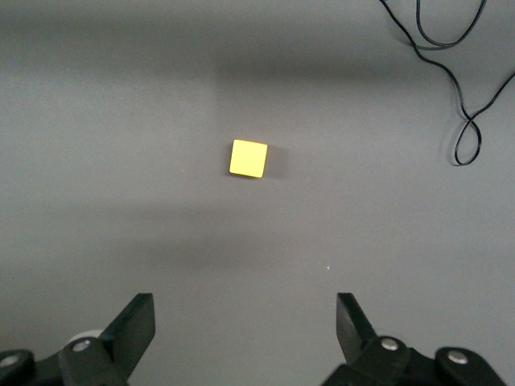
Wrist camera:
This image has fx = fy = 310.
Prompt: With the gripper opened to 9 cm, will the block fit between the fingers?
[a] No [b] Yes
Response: b

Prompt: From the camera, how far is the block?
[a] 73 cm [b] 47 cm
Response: b

